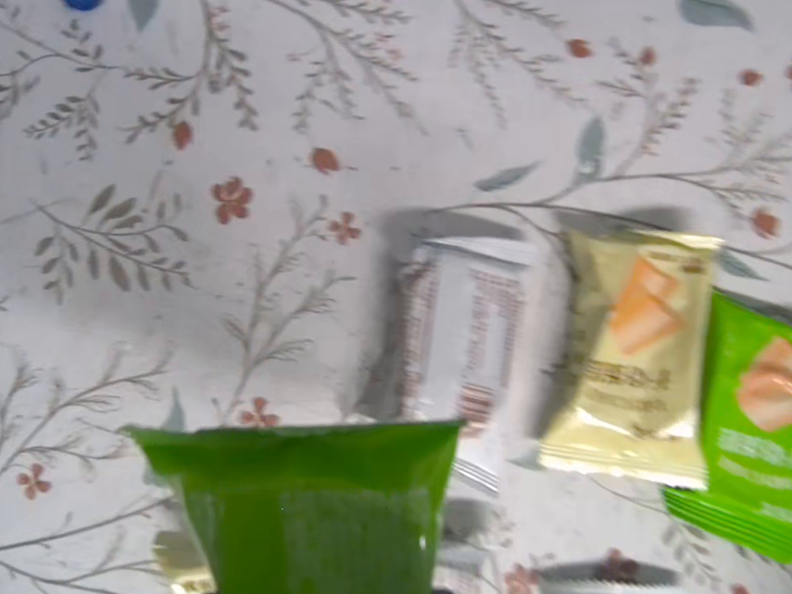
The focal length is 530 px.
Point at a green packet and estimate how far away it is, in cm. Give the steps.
Position in the image: (771, 365)
Edges: (730, 540), (785, 322)
Apparent size = √((785 - 730)² + (540 - 322)²) = 225 px
Physical size ≈ 7.6 cm
Depth = focal length · physical size / apparent size = 530 · 7.6 / 225 = 17.9 cm
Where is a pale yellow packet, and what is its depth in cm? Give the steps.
Position in the image: (623, 427)
Edges: (622, 475), (648, 231)
Apparent size = √((648 - 622)² + (475 - 231)²) = 245 px
Physical size ≈ 8.3 cm
Depth = focal length · physical size / apparent size = 530 · 8.3 / 245 = 18.0 cm
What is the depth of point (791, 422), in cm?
18.9
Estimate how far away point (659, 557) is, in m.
0.201
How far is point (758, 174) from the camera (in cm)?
21.1
